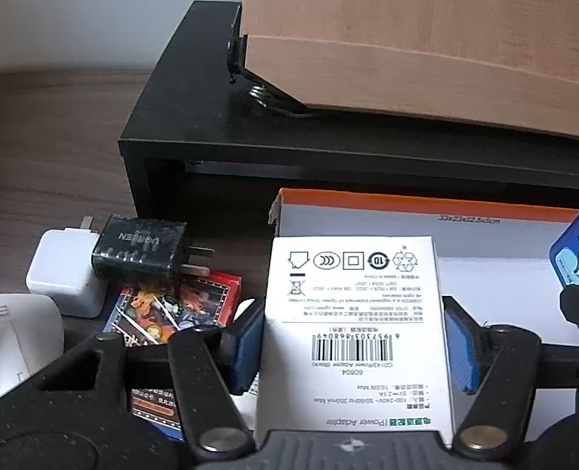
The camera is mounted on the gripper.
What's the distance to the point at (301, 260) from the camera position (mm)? ~152 mm
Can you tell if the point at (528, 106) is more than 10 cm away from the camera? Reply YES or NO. YES
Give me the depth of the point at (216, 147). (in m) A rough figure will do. ~0.21 m
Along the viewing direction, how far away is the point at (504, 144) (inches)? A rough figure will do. ~9 in
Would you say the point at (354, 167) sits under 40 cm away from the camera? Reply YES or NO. YES
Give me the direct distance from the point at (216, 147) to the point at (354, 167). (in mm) ~70 mm
